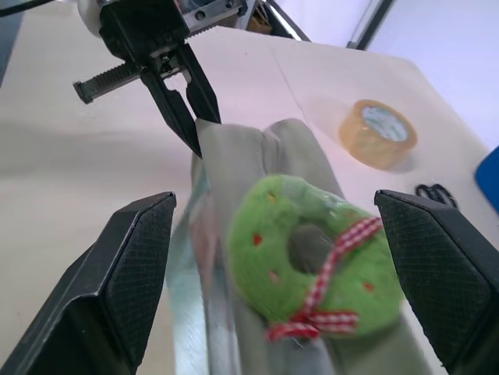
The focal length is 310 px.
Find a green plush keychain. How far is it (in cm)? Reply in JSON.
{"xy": [351, 300], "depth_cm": 12.5}
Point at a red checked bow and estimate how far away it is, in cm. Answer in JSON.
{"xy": [310, 322], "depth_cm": 12.4}
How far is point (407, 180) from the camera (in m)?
0.46
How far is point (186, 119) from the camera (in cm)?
20.4
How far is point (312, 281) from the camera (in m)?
0.13
